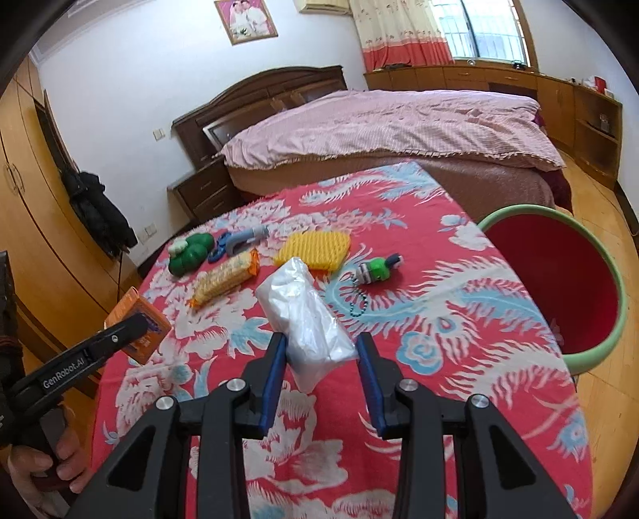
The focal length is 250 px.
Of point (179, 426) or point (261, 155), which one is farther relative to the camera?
point (261, 155)

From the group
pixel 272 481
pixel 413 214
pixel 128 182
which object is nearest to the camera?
pixel 272 481

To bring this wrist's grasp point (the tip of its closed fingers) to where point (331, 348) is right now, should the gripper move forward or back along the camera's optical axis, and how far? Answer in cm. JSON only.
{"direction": "back", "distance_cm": 2.1}

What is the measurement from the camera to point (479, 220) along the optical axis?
23.86 inches

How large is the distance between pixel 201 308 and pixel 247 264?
0.086 m

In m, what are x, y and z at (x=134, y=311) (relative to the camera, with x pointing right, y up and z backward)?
(-0.153, -0.028, -0.158)

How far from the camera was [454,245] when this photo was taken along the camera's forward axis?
0.226m

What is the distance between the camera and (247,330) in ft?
0.771

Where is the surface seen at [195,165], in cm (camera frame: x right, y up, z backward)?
(-105.8, 94.8, -173.6)

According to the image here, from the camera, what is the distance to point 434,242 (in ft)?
0.784

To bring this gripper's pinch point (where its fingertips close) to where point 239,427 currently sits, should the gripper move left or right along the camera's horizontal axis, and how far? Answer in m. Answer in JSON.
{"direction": "left", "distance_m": 0.028}

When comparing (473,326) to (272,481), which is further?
(473,326)

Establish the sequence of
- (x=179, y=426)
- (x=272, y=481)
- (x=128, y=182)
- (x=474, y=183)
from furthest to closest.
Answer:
(x=128, y=182), (x=474, y=183), (x=272, y=481), (x=179, y=426)

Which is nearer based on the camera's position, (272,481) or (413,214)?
(272,481)

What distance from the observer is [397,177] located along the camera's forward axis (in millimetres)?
368

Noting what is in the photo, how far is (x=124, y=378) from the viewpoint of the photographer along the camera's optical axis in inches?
9.33

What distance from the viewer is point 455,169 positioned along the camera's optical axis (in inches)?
22.92

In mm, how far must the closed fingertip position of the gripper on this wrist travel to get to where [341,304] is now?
94

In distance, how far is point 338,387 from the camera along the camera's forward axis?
167 mm

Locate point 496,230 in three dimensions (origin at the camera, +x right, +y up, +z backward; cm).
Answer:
(24.9, 6.6, -27.8)

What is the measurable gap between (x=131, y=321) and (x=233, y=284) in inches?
5.76

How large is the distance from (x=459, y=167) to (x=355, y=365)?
2.195ft

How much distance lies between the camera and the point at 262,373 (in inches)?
3.46

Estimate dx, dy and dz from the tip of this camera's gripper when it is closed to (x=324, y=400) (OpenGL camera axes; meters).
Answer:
(0.002, -0.053, -0.033)

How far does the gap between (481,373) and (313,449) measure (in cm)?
12.7

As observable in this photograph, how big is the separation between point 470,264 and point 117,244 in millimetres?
1809

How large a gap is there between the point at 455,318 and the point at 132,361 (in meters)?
0.390
